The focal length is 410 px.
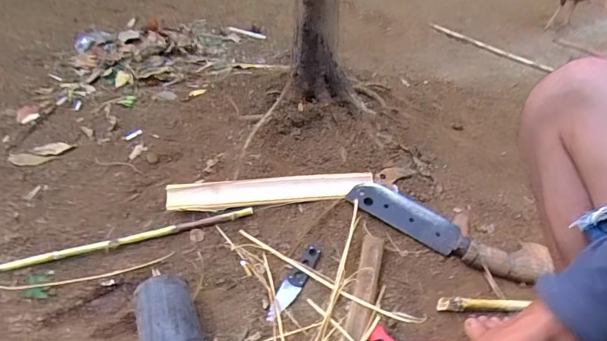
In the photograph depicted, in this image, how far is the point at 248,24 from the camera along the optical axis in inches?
73.10

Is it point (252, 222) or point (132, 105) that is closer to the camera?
point (252, 222)

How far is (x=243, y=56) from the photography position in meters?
1.42

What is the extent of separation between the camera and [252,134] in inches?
35.67

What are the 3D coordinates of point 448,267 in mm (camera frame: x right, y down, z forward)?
(256, 170, 731)

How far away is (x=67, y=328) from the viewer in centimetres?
62.9

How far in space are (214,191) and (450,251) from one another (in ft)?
1.45

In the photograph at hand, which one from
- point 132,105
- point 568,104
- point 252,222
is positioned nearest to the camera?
point 568,104

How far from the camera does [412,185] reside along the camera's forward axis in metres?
0.86

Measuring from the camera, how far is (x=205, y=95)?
1091 millimetres

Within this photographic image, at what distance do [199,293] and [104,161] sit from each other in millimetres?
412

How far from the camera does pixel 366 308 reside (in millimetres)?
638

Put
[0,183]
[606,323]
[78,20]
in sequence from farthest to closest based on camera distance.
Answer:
[78,20], [0,183], [606,323]

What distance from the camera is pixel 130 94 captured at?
1135 mm

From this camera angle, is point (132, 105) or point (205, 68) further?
point (205, 68)

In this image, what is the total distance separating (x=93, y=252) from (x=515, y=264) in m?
0.73

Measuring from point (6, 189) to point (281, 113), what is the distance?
0.59 m

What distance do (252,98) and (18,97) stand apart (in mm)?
698

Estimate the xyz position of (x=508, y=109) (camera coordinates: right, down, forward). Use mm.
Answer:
(616, -184, 1250)

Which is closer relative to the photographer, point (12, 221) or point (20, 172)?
point (12, 221)

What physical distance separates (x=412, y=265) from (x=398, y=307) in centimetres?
8.5

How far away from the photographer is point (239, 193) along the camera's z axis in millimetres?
785

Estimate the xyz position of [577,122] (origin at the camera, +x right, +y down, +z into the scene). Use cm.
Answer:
(30.9, -5.4, 46.9)
